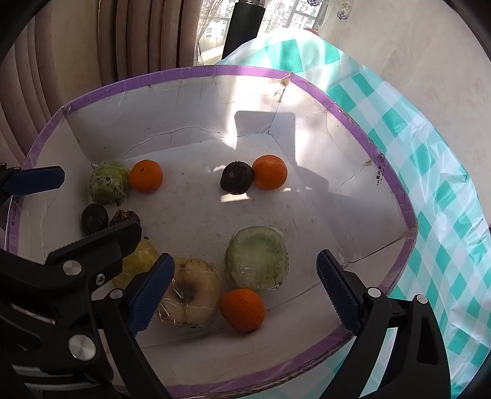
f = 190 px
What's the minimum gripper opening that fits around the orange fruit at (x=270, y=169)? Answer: ~3.9 centimeters.
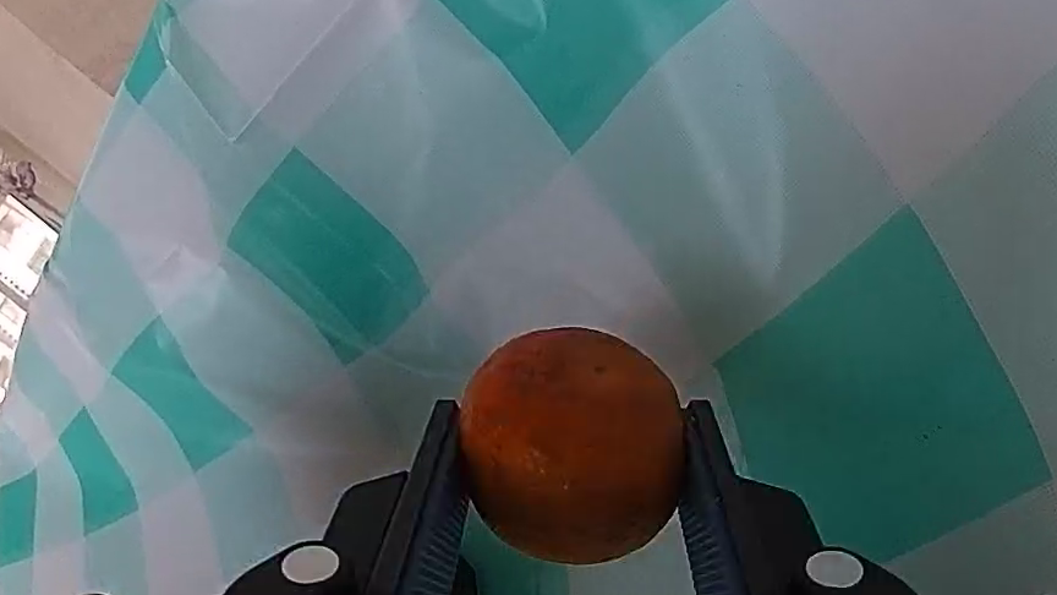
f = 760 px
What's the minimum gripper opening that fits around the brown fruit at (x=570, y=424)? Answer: ~3.3 centimeters.
